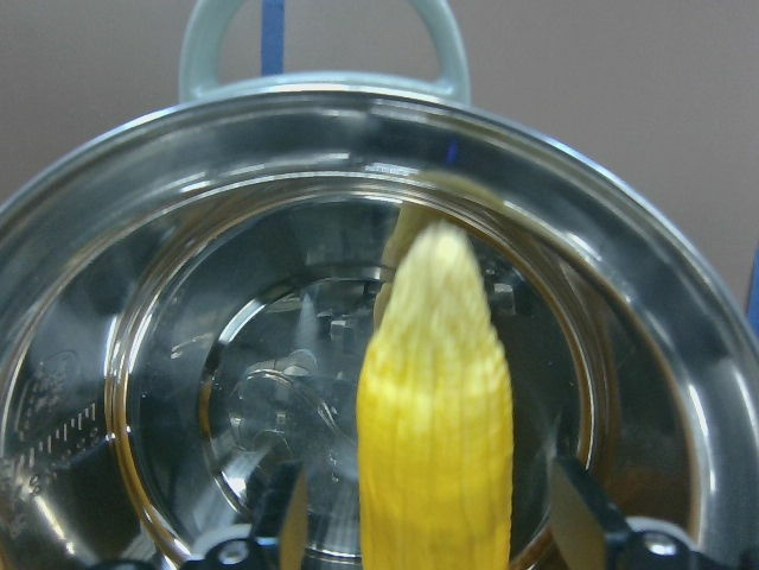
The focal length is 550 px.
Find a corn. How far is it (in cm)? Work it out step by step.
Pixel: (433, 406)
Opposite edges: (358, 396), (510, 396)
Span in the image = 510 - 358 = 152 px
Real span ≈ 4.7 cm
Depth = focal length × real span / span in the image = 550 × 4.7 / 152 = 17.0 cm
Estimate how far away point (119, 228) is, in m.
0.139
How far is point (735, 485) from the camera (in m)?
0.144
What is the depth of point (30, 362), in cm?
15.7
